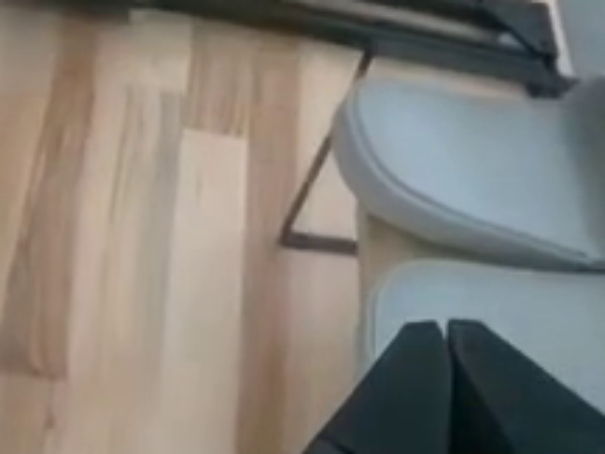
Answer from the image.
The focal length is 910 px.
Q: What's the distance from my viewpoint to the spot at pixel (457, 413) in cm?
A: 8.5 cm
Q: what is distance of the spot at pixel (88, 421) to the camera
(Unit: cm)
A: 48.5 cm
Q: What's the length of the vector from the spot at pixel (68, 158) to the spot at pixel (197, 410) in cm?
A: 17.9 cm
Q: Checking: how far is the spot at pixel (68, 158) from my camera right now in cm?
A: 57.0 cm
